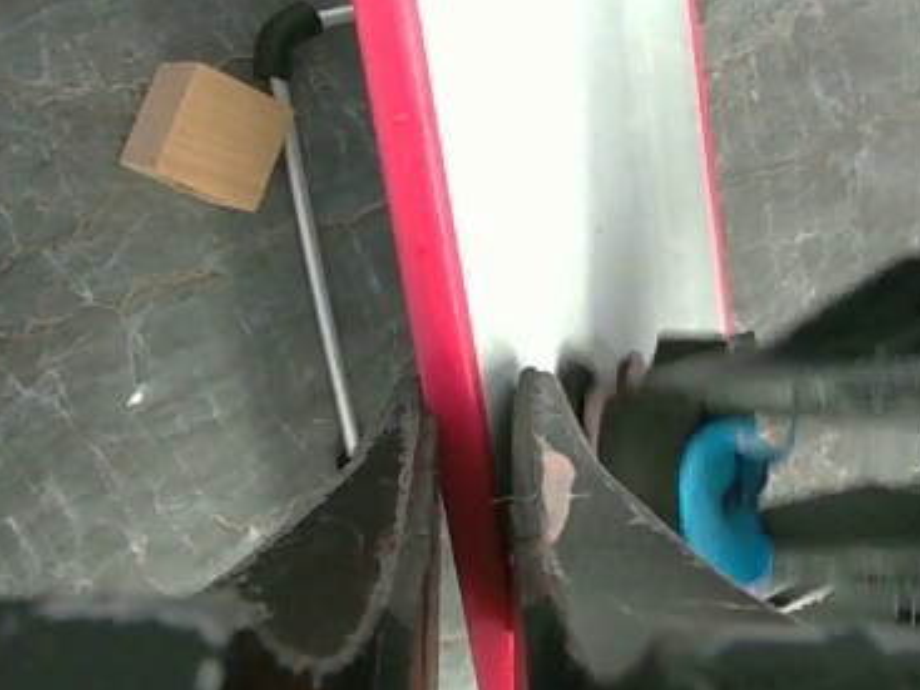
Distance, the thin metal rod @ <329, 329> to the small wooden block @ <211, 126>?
8.3 centimeters

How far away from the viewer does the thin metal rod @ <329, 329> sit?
33.4 centimeters

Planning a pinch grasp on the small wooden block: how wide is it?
3.7 centimeters

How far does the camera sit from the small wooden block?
27.5 centimeters

